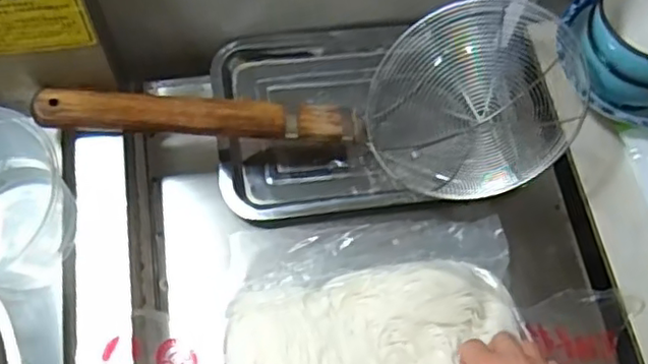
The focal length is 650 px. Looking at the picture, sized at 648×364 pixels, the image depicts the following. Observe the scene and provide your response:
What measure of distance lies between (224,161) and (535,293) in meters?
0.32

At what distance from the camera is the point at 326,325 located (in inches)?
22.03

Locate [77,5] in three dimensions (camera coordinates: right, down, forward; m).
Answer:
(-0.179, -0.128, 0.485)

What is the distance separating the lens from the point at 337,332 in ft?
1.82

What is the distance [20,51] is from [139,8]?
0.15 metres

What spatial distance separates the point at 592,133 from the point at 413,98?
18.6cm

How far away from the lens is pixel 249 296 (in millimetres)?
580

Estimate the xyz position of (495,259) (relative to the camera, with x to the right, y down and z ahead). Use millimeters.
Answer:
(162, 73, 609)

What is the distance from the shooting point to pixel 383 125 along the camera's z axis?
0.68 meters

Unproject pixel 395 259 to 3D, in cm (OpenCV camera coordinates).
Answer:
(6.7, 7.3, 60.6)

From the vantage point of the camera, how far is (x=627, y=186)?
64.8 centimetres

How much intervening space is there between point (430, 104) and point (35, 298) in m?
0.42

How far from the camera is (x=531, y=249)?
622mm

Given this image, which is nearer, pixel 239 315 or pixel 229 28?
pixel 239 315

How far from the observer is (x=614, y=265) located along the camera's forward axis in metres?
0.61

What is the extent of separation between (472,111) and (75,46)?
384mm

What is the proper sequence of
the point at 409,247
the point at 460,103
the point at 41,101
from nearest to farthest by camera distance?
the point at 41,101
the point at 409,247
the point at 460,103

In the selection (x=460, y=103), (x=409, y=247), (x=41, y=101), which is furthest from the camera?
(x=460, y=103)

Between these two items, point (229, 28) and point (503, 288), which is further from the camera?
point (229, 28)

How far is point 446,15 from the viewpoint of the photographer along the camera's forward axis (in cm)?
66.5

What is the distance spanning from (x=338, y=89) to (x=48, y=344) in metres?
0.36

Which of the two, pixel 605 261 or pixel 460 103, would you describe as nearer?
pixel 605 261

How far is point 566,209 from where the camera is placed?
2.120 ft
